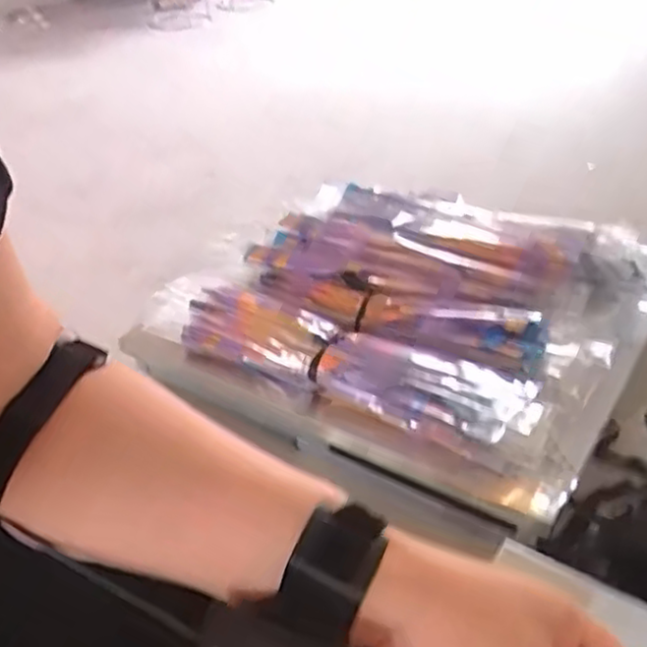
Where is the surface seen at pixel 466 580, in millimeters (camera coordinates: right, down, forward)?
(60, 108, 299)

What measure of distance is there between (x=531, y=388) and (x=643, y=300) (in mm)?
338

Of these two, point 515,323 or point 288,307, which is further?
point 288,307

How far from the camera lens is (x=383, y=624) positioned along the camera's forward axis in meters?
0.301

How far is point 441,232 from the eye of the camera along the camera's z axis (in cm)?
129.0

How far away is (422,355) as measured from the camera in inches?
42.23

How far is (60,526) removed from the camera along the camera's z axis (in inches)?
12.82

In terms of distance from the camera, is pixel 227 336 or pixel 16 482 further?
pixel 227 336

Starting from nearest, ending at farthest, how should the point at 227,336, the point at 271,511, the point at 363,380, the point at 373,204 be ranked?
the point at 271,511, the point at 363,380, the point at 227,336, the point at 373,204

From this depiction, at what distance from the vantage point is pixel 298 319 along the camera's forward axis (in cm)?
114.5

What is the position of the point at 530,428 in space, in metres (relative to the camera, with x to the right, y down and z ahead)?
(0.278, 0.141, 0.966)

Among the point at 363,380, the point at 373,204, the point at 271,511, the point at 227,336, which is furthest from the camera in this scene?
the point at 373,204

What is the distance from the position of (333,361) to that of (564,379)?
0.334 meters

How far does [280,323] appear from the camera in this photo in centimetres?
114.0

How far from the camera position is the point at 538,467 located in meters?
0.942

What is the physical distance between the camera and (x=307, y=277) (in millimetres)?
1242

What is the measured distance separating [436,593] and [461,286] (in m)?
0.914

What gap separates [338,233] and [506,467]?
21.65 inches

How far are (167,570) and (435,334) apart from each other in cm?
85.8

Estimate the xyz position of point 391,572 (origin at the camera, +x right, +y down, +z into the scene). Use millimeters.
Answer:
(29, 106, 303)

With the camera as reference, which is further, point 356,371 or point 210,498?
point 356,371

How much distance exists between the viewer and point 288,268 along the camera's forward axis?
49.56 inches

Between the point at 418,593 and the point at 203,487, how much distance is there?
10.5 centimetres
